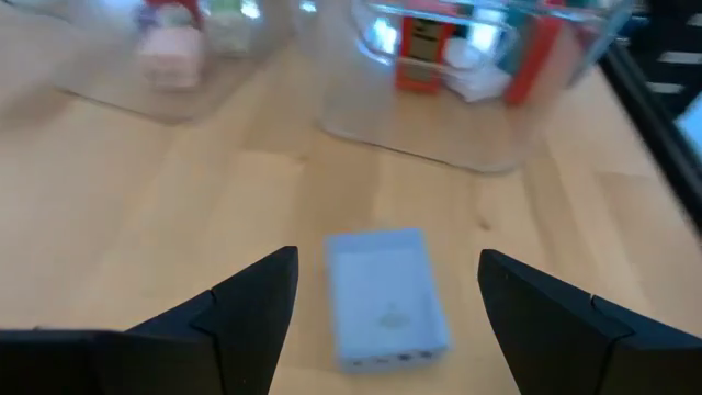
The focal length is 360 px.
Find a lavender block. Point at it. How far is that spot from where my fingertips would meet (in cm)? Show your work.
Where the fingertips would meet: pixel (387, 263), depth: about 11.0 cm
Lavender block: pixel (386, 302), depth: about 14.9 cm
Ahead = object depth - fingertip depth = 14.9 - 11.0 = 3.9 cm
Right of the fingertips: about 0.3 cm
Down from the fingertips: about 2.3 cm
Straight-line distance = sqrt(ahead^2 + right^2 + down^2) = sqrt(3.9^2 + 0.3^2 + 2.3^2) = 4.5 cm
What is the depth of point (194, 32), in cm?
29.1
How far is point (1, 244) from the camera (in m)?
0.195
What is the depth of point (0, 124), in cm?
25.9
